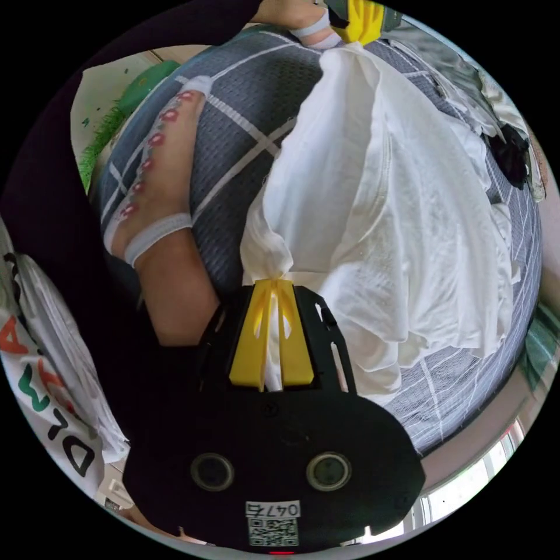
[INFO] the spot at (233,164) distance to camera (cm): 15.6
[INFO] the spot at (204,216) distance from lens (cm): 17.9
[INFO] distance from the spot at (233,164) to the spot at (203,277) (cm): 13.7
[INFO] the spot at (203,277) depth estimate (cm): 16.9
[INFO] camera-to-spot at (228,164) distance (cm): 15.6
